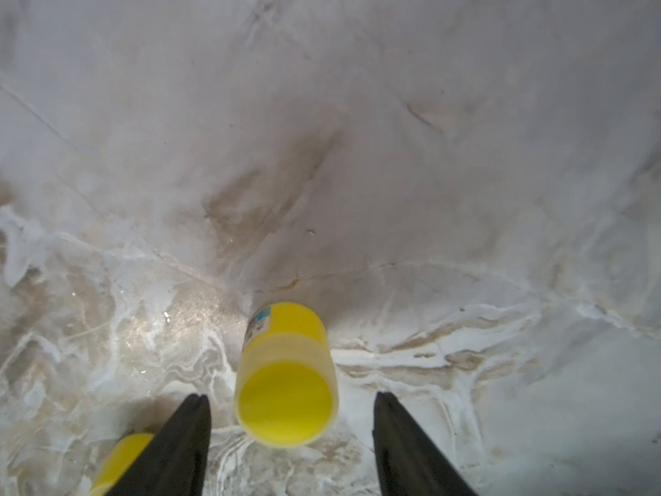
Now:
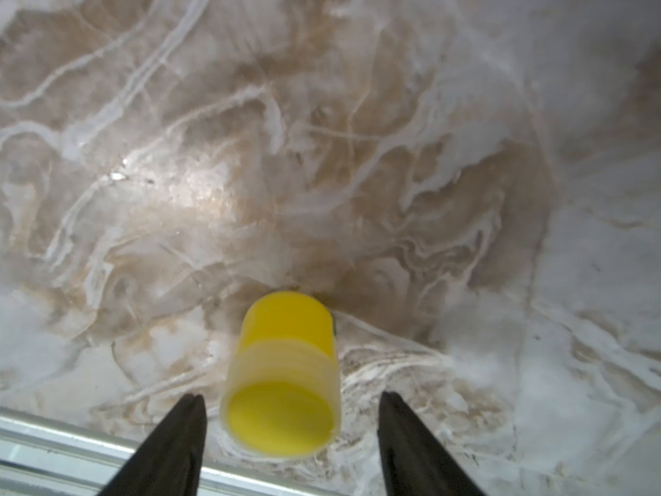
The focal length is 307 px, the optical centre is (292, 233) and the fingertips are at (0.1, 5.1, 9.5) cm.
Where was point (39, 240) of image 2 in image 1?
out of view
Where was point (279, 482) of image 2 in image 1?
out of view
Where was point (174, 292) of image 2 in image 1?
[63, 474]
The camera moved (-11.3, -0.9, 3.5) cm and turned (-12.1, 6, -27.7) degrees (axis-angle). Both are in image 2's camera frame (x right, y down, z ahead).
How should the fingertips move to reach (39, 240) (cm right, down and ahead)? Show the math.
Match in image 1: out of view, so can't triangulate
Depth by eye ≈ 10.4 cm
Right of the camera = (x - centre x) · depth / focal length = (39 - 292) · 10.4 / 307 = -8.6 cm
Down from the camera = (y - centre y) · depth / focal length = (240 - 233) · 10.4 / 307 = 0.2 cm
Offset = (right, down, depth) - fingertips = (-8.6, 0.2, 10.4) - (0.1, 5.1, 9.5) = (-8.7, -4.9, 0.9) cm
Would closing now pinch that exact spot? no
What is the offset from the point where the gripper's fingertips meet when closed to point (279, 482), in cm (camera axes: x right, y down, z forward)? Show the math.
Match in image 1: out of view, so can't triangulate
Depth by eye ≈ 16.0 cm
Right of the camera ≈ -0.7 cm
Down from the camera ≈ 12.1 cm
Offset = (right, down, depth) - fingertips = (-0.7, 12.1, 16.0) - (0.1, 5.1, 9.5) = (-0.8, 7.0, 6.5) cm
Would closing now pinch that exact spot? no
